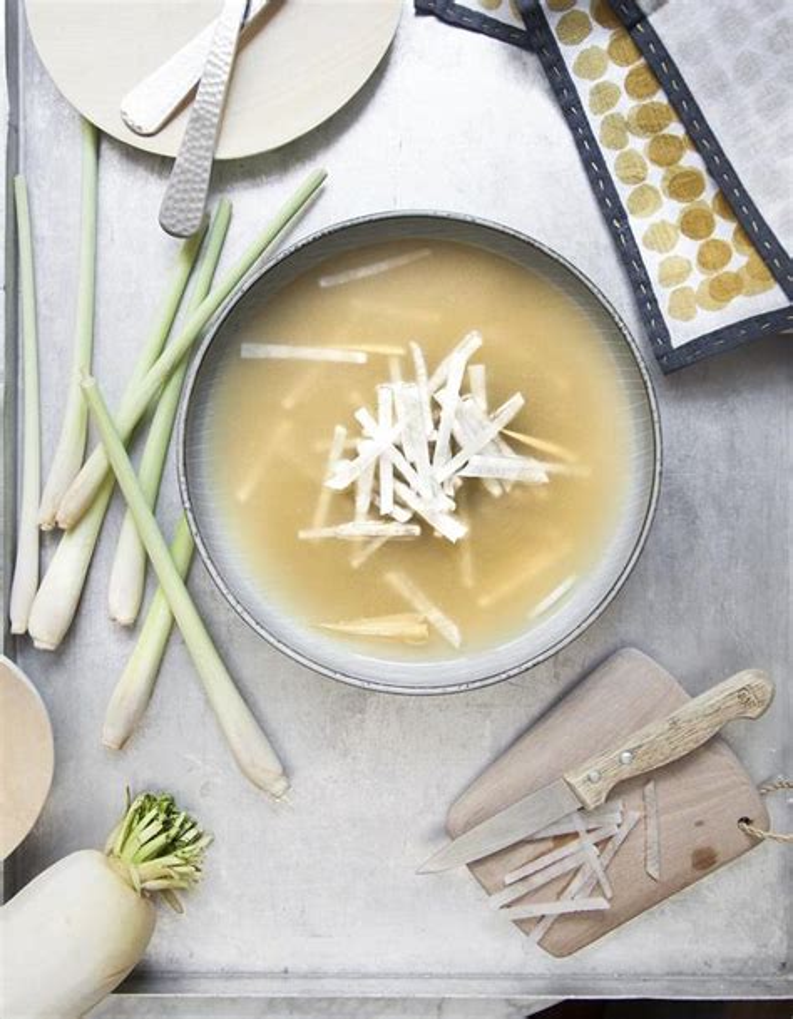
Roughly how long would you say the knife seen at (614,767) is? 21.5 centimetres
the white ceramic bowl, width 25.3 centimetres
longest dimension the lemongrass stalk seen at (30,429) 25.2 centimetres
